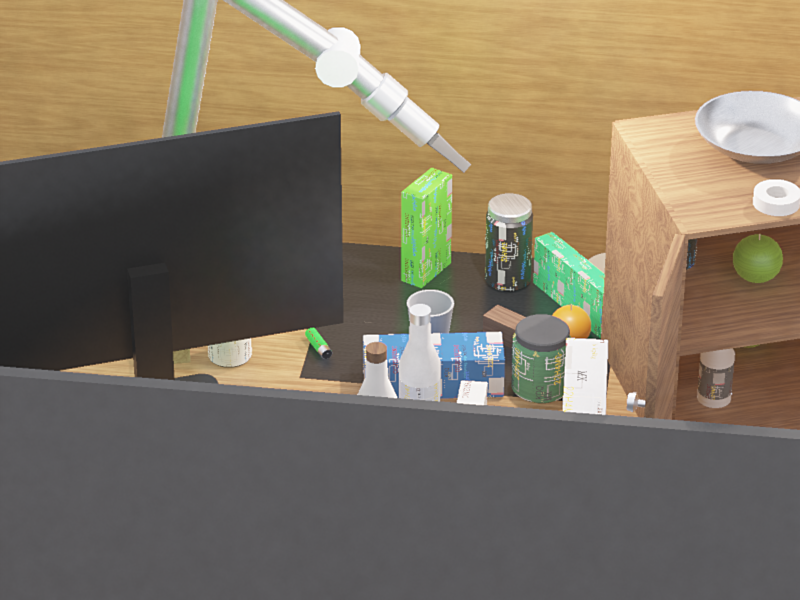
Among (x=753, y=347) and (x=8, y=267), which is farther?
(x=753, y=347)

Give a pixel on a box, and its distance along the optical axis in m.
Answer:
(426, 227), 4.198 m

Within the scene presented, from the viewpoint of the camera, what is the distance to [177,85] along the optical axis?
3.935 m

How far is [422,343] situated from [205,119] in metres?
0.888

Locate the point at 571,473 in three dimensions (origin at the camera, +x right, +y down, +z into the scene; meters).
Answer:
(0.228, 0.231, 3.538)

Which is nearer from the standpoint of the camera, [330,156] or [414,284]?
[330,156]

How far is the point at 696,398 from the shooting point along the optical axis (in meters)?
3.993

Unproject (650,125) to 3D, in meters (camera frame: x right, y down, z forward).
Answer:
(0.365, -0.255, 3.882)

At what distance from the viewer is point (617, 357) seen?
4.034m

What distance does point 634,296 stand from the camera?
390.2cm

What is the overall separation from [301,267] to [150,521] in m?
0.454

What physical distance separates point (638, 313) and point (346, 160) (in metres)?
0.822

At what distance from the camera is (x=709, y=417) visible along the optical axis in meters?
3.954

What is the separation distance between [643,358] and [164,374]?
701mm

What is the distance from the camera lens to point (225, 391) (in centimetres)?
354.2

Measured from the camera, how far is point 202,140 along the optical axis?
3714 mm

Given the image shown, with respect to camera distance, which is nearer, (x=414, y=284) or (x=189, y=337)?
(x=189, y=337)

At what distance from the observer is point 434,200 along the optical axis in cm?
419.2
